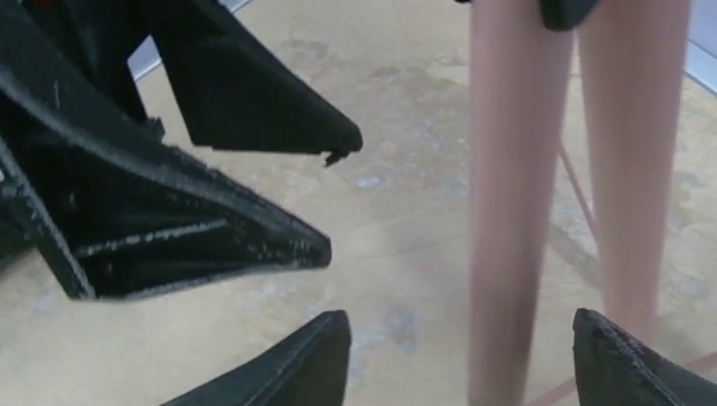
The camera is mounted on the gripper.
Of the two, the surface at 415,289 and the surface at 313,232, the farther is the surface at 415,289.
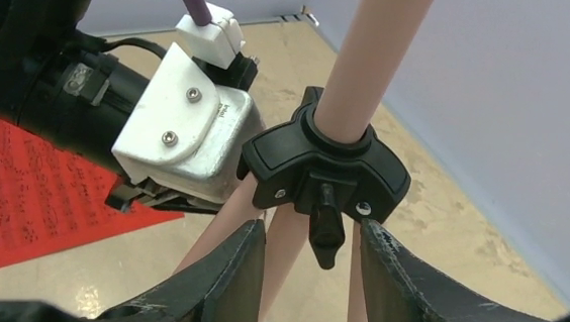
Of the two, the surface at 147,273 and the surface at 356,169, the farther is the surface at 147,273.
